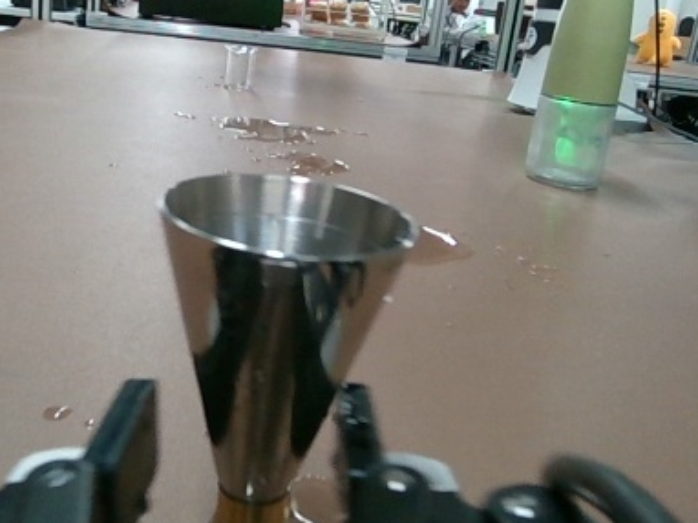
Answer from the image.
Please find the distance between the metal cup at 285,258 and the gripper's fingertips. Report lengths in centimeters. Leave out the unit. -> 7.2
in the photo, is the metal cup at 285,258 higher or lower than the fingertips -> higher
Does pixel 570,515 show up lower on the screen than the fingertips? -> yes
